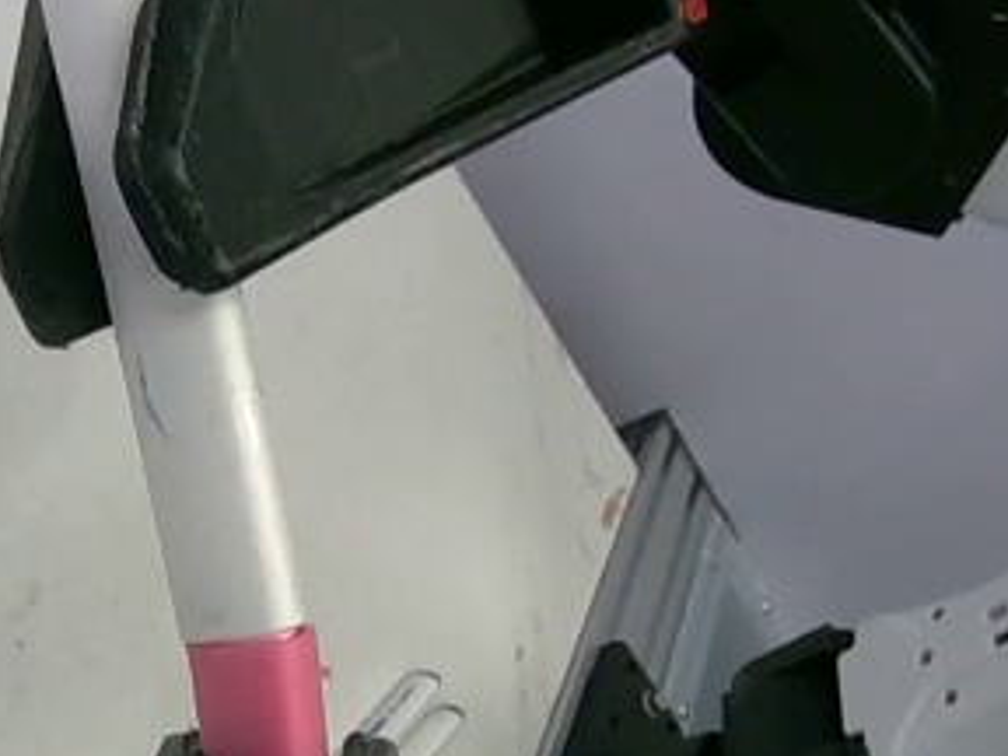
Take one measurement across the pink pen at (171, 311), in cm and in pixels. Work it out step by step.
Real span ≈ 1.1 cm
Edges: (117, 323), (237, 298)
Span in pixels = √((237 - 117)² + (323 - 298)²) = 123 px
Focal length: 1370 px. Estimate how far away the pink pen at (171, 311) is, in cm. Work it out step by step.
Depth = focal length × real span / span in pixels = 1370 × 1.1 / 123 = 12.3 cm
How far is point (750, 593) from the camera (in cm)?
83.4
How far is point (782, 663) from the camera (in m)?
0.527
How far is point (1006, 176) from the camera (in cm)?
28.5
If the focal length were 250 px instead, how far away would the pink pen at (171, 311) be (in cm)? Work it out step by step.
Depth = focal length × real span / span in pixels = 250 × 1.1 / 123 = 2.2 cm
